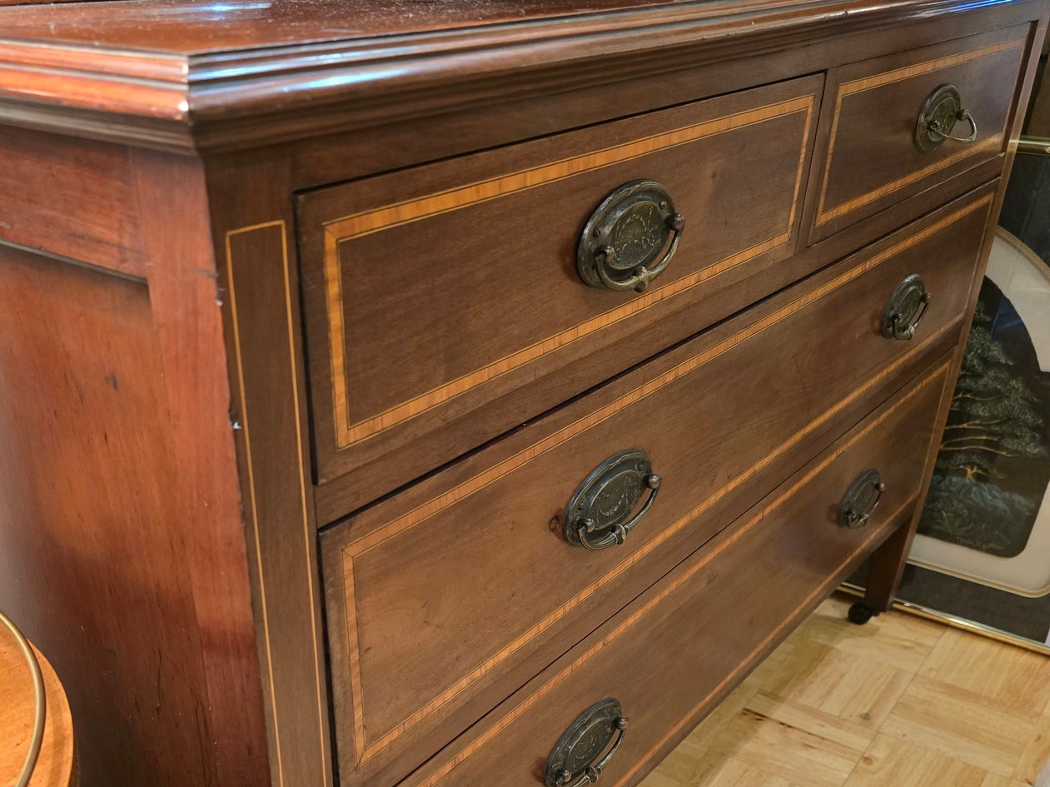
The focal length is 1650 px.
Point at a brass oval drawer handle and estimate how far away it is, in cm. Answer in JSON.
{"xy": [630, 237], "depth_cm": 105.6}
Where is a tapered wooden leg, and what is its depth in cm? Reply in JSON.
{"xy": [300, 756], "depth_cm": 99.7}
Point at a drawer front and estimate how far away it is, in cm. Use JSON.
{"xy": [653, 681], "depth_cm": 135.1}
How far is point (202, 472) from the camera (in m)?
0.920
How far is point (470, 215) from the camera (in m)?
0.950
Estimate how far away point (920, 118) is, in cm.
133.2
